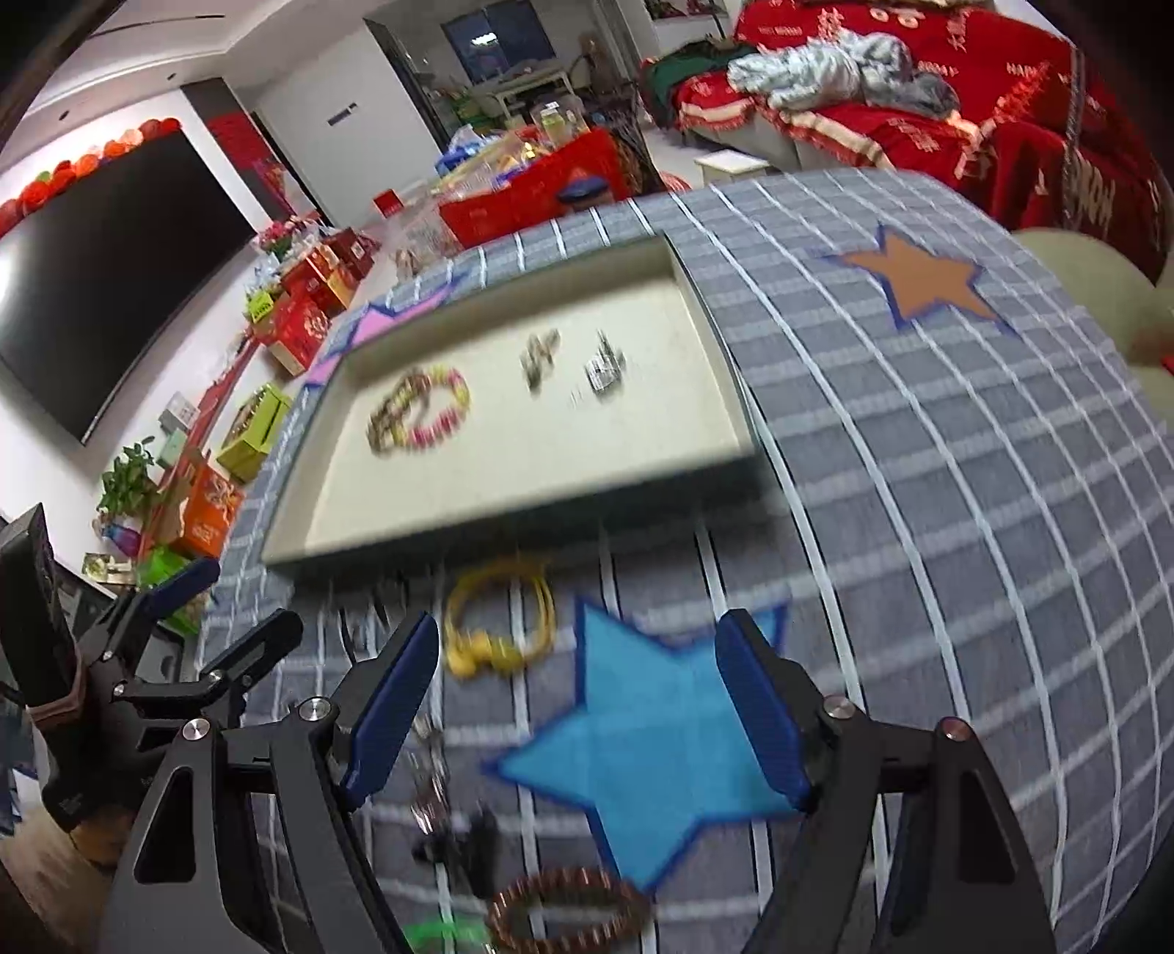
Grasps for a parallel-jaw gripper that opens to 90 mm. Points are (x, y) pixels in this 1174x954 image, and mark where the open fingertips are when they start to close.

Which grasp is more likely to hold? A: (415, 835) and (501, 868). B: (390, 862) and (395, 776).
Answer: A

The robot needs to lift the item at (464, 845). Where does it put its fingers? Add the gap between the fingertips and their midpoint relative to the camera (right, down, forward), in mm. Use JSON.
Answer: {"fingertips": [[446, 806], [470, 890]], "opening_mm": 40, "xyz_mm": [-48, 141, 140]}

